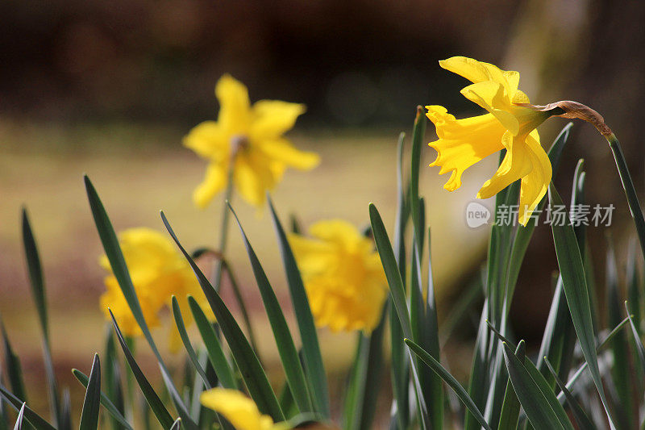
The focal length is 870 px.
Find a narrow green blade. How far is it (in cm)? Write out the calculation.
Location: (304, 320)
Endpoints: (268, 196), (326, 417)
Size in pixels = sqrt((326 - 268)^2 + (417 - 196)^2) = 228 px
Physical size ≈ 12.7 cm
Depth = focal length * physical size / size in pixels = 870 * 12.7 / 228 = 48.5 cm
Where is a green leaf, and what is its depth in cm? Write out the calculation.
Location: (42, 311)
Endpoints: (24, 207), (60, 425)
Size in pixels = sqrt((60 - 24)^2 + (425 - 207)^2) = 221 px
Physical size ≈ 12.8 cm
Depth = focal length * physical size / size in pixels = 870 * 12.8 / 221 = 50.4 cm
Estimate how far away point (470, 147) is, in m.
0.43
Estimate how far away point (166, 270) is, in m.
0.57
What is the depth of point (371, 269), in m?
0.62
